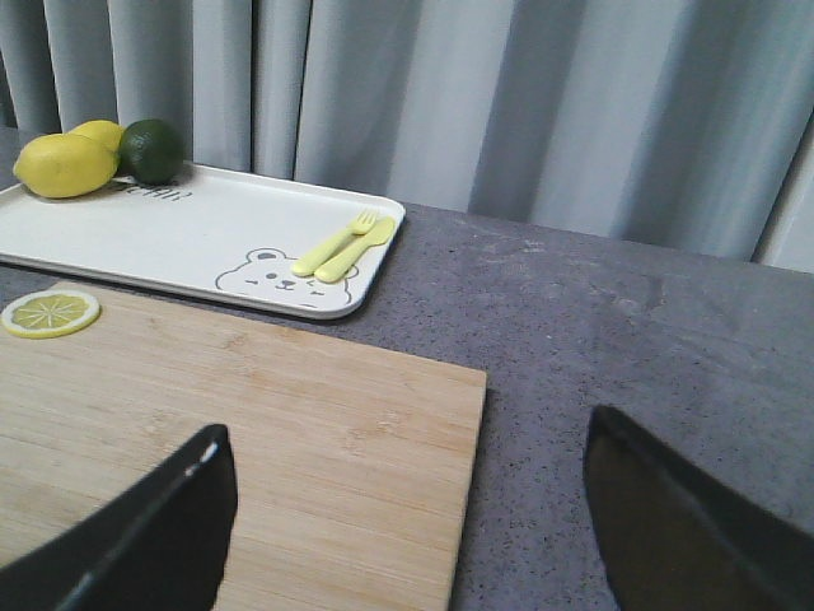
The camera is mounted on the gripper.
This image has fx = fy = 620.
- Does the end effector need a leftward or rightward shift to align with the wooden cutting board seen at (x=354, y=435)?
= left
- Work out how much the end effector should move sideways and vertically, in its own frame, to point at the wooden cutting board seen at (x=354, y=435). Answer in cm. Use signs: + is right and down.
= (-3.3, 13.3)
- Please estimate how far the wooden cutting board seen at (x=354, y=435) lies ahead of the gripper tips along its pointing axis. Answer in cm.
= 21.0
